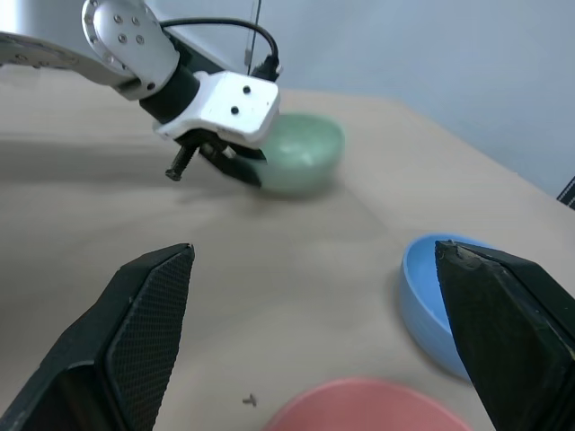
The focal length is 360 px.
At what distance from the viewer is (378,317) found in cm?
28.1

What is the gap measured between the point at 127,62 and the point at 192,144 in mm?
85

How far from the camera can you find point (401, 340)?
268 mm

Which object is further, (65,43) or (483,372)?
(65,43)

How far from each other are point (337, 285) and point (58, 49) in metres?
0.257

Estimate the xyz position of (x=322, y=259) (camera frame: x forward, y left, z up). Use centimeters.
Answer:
(32.3, -3.7, -4.0)

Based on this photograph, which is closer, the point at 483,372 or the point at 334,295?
the point at 483,372

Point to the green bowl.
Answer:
(303,152)

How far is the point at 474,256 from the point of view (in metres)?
0.081

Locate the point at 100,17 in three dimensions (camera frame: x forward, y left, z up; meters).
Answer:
(0.222, 0.115, 0.125)

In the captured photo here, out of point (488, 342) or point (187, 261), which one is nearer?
point (488, 342)

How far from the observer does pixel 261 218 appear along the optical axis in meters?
0.350

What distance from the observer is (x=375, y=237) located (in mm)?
369

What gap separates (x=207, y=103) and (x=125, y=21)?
0.244 ft

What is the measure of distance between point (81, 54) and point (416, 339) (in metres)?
0.303

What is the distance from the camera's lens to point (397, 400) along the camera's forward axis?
183 mm

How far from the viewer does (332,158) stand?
0.376 meters

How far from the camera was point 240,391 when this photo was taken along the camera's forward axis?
0.689 ft
